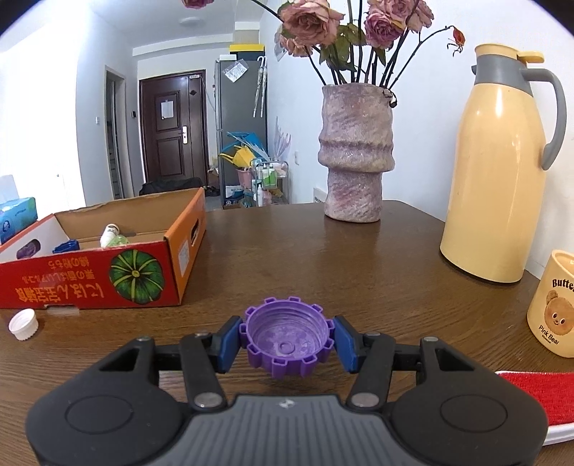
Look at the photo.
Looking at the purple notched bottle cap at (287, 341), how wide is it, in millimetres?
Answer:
I'd estimate 42 millimetres.
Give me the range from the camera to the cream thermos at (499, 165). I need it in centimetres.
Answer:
21.9 centimetres, roughly.
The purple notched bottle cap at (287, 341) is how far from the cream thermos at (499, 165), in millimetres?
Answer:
The distance is about 295 millimetres.
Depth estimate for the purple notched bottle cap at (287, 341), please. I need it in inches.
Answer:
It's 5.1 inches away.
